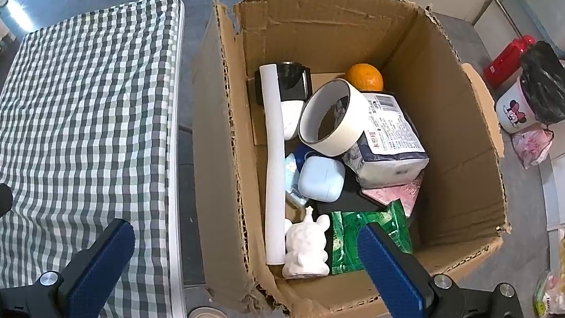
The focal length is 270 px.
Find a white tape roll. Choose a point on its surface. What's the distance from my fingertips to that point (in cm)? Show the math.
Where the fingertips would meet: pixel (249, 219), depth ≈ 12.9 cm
White tape roll: pixel (345, 136), depth ≈ 25.6 cm
Forward = object depth − fingertip depth = 25.6 − 12.9 = 12.7 cm
Right of the fingertips ≈ 9.7 cm
Down from the fingertips ≈ -4.5 cm
Total distance = √(forward² + right² + down²) = √(12.7² + 9.7² + (-4.5)²) = 16.6 cm
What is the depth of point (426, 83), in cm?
27.3
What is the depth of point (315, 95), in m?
0.315
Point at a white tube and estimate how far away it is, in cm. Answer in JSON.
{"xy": [274, 213], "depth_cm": 28.0}
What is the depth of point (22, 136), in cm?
30.9
